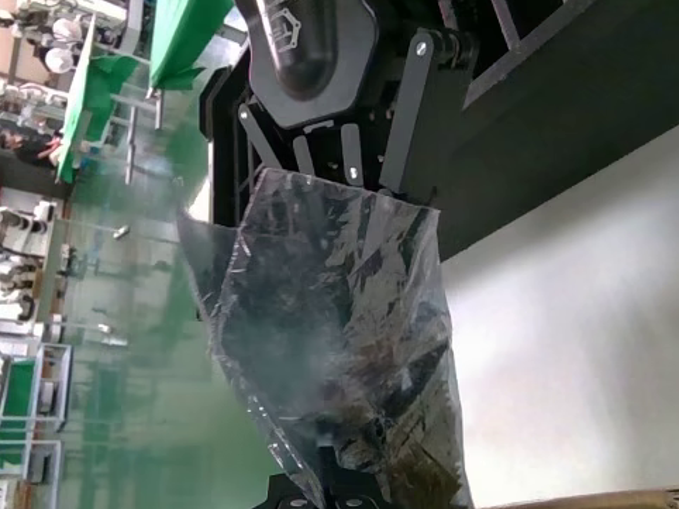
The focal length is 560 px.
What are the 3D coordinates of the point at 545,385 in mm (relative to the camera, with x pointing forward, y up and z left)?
(434, -101, -158)

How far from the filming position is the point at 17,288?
15.156 feet

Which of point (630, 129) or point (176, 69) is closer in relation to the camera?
point (630, 129)

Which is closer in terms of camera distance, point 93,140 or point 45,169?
point 93,140

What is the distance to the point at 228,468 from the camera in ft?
8.88

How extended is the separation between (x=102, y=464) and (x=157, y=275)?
186.5 centimetres

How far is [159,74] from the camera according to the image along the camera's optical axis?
74.50 inches

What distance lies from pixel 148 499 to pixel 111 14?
450.4 cm

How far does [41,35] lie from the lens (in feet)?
18.62

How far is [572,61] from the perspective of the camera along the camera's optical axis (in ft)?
1.08

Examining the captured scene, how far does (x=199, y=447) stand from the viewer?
3063mm

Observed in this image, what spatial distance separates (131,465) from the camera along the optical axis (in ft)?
13.13

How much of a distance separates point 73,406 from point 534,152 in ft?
22.38

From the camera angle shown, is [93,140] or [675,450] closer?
[675,450]

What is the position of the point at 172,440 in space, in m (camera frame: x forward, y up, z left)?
(3.417, -1.182, 1.059)

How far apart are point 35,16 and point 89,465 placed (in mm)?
4618

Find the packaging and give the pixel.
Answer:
(330, 336)

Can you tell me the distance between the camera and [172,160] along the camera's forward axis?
4.38m
